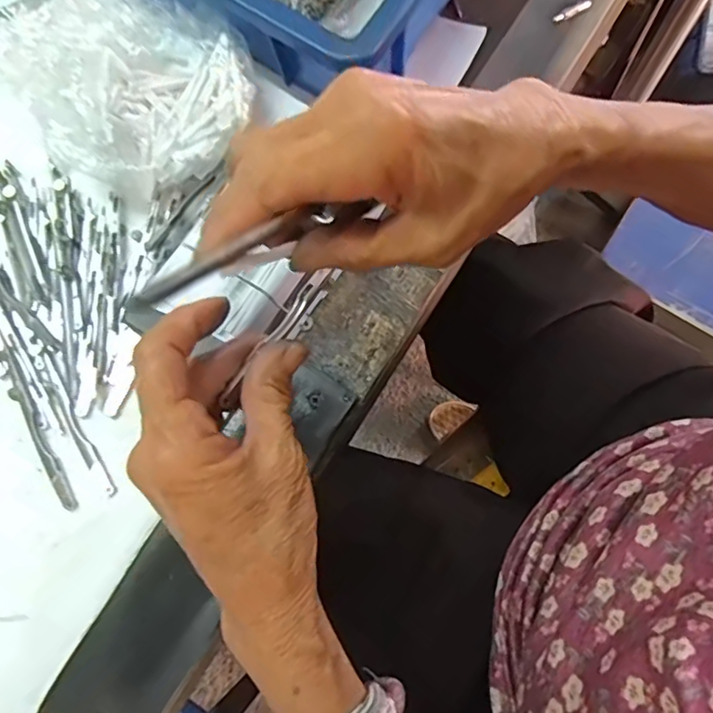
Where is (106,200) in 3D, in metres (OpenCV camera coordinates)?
(-0.159, -0.099, 0.368)

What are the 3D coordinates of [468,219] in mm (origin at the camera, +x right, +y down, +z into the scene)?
(39, -47, 192)

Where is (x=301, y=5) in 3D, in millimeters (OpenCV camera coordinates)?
(-36, -237, 390)

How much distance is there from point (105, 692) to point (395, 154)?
284mm

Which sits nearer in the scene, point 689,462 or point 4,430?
point 689,462

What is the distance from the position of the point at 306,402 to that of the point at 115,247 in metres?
0.16

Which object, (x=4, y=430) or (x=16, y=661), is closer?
(x=16, y=661)

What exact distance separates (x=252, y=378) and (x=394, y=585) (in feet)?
0.85

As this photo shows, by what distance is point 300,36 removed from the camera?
0.32 meters

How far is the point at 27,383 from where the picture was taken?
32.8 cm

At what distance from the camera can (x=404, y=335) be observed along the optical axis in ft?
1.10

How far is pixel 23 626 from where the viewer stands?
291 mm

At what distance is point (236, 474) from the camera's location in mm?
193

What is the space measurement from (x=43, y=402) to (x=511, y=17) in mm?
402

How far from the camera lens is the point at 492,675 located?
12.22 inches

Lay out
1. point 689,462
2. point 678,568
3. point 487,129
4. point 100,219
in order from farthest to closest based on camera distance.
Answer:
point 100,219 → point 689,462 → point 678,568 → point 487,129

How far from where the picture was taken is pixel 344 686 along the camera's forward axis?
20.5 cm

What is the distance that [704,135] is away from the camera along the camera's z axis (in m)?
0.23

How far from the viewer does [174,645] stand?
0.30 m

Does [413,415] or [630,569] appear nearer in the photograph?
[630,569]

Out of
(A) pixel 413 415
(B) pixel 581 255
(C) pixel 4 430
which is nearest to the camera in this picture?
(C) pixel 4 430

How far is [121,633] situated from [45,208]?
0.26 m

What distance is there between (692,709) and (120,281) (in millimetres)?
355
